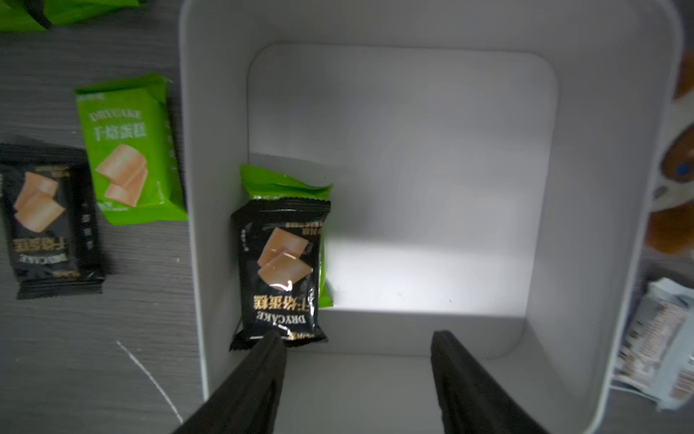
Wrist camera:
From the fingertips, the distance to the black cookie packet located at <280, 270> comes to 4.8 centimetres.
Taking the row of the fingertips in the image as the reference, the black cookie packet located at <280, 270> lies above it.
